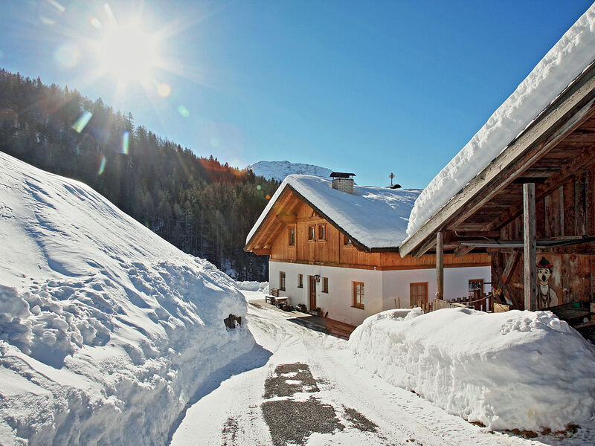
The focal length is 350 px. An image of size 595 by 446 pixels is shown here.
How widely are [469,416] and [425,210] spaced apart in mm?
4567

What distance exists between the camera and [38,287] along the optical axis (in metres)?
5.02

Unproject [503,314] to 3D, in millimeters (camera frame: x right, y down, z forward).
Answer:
(3590, 1603, 6148)

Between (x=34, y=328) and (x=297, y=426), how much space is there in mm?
3942

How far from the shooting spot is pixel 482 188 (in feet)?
22.9

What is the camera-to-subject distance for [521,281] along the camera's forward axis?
851 centimetres

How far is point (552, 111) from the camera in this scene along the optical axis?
5.43 m

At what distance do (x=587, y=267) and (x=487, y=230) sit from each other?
2.43 metres

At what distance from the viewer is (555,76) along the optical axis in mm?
5277

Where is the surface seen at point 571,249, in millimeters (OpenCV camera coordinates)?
(5571, 537, 7160)

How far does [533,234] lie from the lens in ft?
20.6

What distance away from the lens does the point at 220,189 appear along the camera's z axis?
71688mm

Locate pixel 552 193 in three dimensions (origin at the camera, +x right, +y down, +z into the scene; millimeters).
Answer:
(5523, -637, 7637)

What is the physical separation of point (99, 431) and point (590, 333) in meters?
8.28

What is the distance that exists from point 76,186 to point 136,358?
746 centimetres

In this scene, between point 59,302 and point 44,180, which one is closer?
point 59,302

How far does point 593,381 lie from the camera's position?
194 inches

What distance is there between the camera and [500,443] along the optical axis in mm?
4797

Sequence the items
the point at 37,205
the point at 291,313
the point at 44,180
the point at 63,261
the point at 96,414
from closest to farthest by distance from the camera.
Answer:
1. the point at 96,414
2. the point at 63,261
3. the point at 37,205
4. the point at 44,180
5. the point at 291,313

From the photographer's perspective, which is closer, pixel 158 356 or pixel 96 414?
pixel 96 414

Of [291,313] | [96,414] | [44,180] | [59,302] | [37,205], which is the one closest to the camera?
[96,414]

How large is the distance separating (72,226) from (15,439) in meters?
5.70

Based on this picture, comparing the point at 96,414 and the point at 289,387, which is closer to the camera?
the point at 96,414
